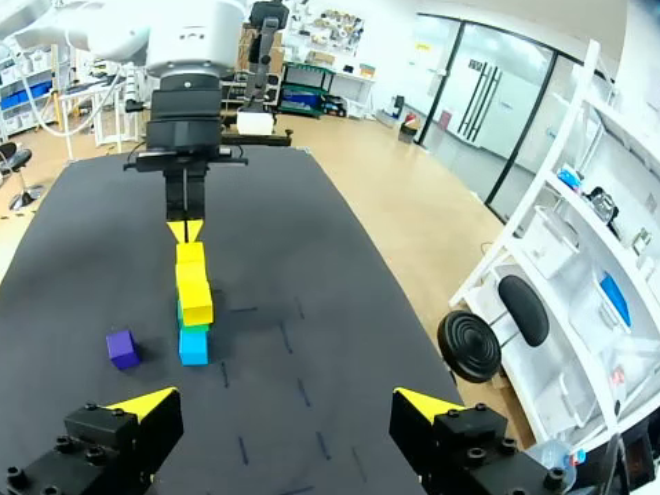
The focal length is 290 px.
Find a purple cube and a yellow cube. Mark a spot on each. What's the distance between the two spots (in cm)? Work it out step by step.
Purple cube: at (120, 345), depth: about 27.5 cm
Yellow cube: at (194, 293), depth: about 27.1 cm
Offset across the image: about 11.2 cm
Depth offset = 27.5 - 27.1 = 0.4 cm
Total distance = sqrt(offset across the image^2 + depth offset^2) = sqrt(11.2^2 + 0.4^2) = 11.2 cm
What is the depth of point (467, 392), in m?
1.174
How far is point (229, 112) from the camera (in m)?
2.828
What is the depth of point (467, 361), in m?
0.908
